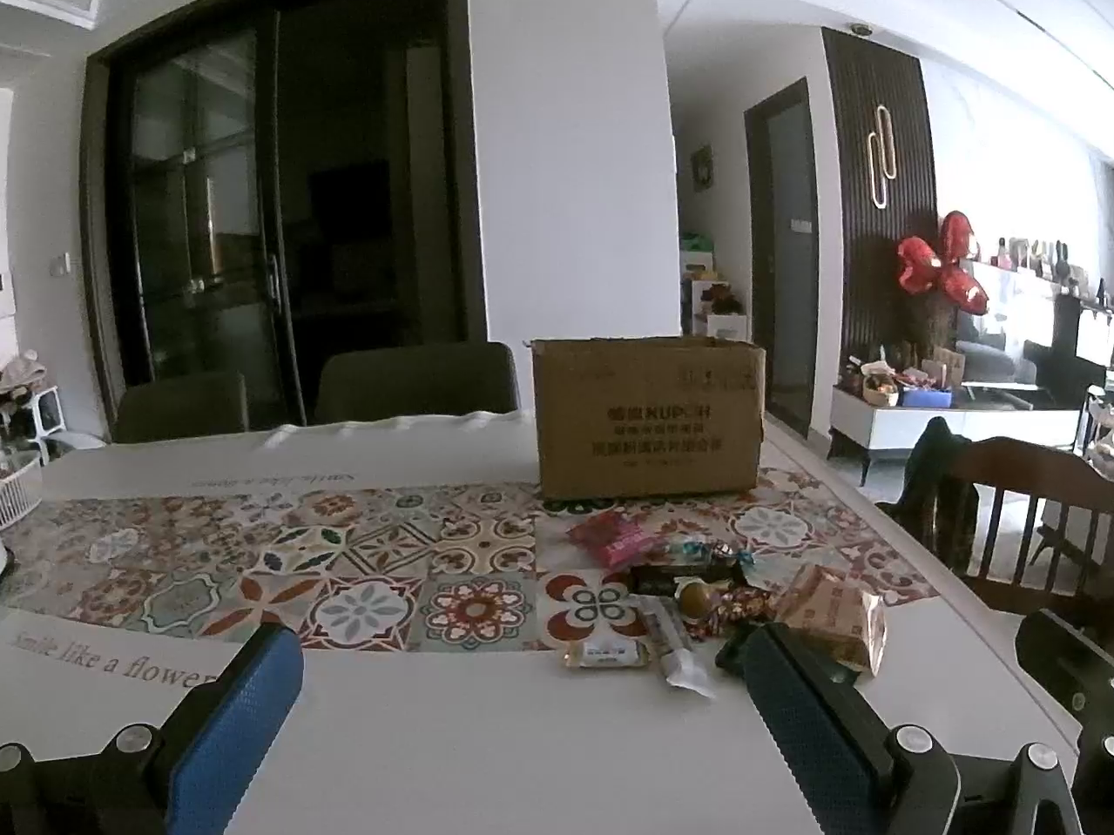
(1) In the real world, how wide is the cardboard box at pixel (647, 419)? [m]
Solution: 0.160 m
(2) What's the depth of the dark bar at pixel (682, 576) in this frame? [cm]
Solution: 39.7 cm
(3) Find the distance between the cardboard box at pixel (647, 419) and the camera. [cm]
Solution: 50.5 cm
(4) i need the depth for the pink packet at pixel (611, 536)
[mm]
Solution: 445 mm
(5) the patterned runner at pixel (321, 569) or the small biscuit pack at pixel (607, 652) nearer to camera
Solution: The small biscuit pack
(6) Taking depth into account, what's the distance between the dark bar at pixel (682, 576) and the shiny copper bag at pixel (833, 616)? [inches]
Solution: 5.0 in
